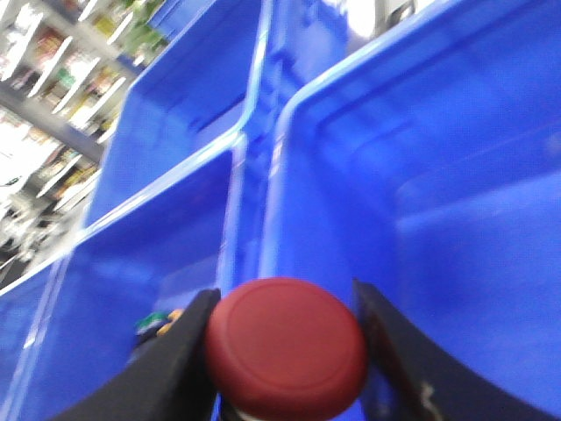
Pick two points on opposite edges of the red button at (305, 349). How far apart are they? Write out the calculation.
Real span ≈ 3.5 cm
Opposite edges: (206, 349), (365, 349)
Apparent span = 365 - 206 = 159 px
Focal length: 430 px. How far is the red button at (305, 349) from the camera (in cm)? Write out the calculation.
Depth = focal length · real span / apparent span = 430 · 3.5 / 159 = 9.5 cm
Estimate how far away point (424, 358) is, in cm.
7.8
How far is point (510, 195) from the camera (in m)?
0.355
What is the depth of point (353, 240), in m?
0.366
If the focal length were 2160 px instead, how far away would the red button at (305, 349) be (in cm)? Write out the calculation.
Depth = focal length · real span / apparent span = 2160 · 3.5 / 159 = 47.5 cm
